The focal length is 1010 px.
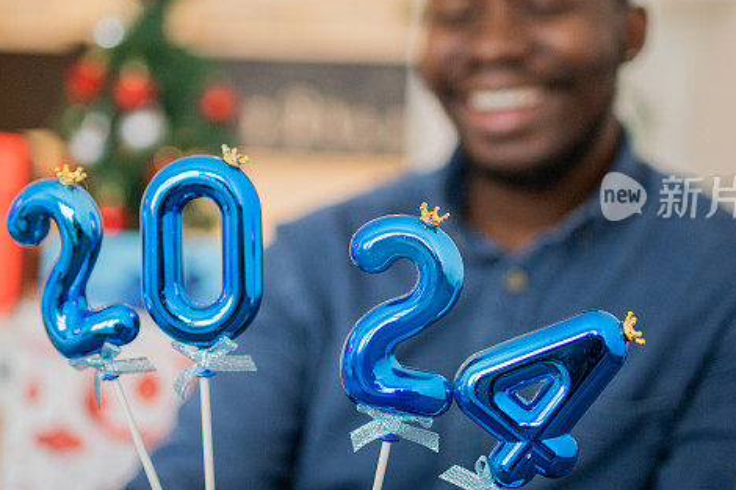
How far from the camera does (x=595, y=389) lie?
388 millimetres

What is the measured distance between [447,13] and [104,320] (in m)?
0.29

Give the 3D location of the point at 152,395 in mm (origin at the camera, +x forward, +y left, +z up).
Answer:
(1170, 249, -173)

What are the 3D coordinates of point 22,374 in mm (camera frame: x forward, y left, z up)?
(1165, 400, -151)

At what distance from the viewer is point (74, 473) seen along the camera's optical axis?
1.16m

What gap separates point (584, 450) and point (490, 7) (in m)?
0.25

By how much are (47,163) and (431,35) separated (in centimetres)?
294

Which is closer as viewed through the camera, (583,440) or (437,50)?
(583,440)

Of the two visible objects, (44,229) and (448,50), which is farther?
(448,50)

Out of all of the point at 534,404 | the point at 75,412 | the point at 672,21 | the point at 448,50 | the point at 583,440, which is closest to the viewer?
the point at 534,404

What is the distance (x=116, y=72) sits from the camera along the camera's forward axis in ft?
5.68

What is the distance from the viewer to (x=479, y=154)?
1.99 feet

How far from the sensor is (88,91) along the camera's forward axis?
1717 millimetres

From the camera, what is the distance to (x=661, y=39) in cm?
75

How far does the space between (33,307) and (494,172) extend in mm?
850

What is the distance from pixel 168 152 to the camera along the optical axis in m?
1.70

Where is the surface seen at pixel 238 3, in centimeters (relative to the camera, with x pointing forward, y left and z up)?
(471, 61, 114)

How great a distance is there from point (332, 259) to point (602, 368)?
1.10ft

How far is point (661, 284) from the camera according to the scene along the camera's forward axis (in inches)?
20.2

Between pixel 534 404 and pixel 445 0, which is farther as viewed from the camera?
pixel 445 0

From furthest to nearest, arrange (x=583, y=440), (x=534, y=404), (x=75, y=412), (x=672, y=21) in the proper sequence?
(x=75, y=412) > (x=672, y=21) > (x=583, y=440) > (x=534, y=404)

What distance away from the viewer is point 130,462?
3.85 ft

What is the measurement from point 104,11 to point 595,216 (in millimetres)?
4312
